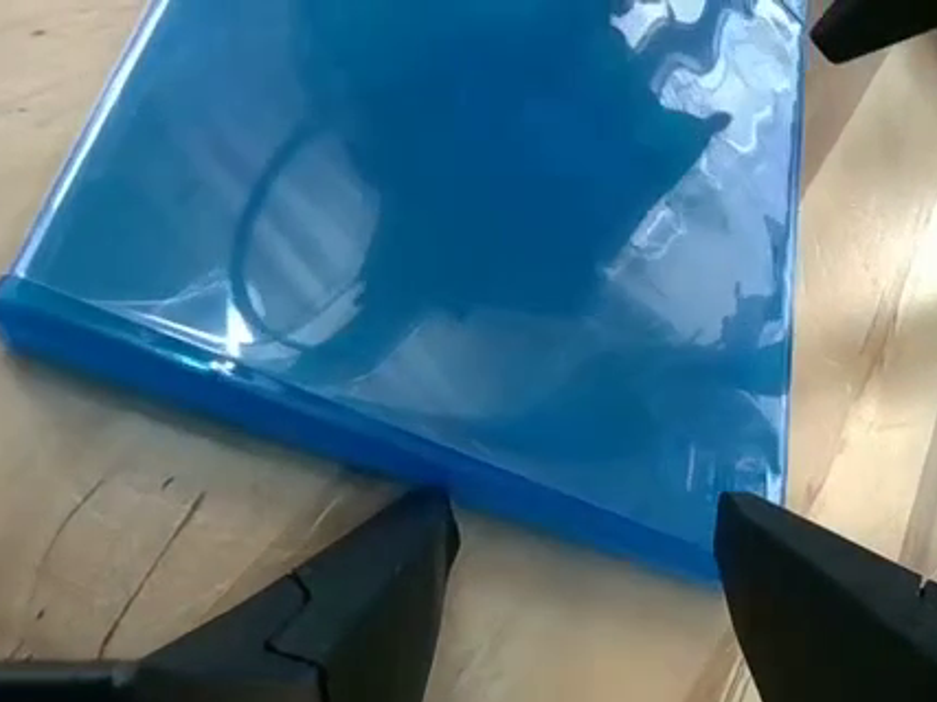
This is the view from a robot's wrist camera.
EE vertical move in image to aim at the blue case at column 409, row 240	up
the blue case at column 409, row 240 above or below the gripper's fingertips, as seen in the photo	above
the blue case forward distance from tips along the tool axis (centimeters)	1
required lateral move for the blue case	left
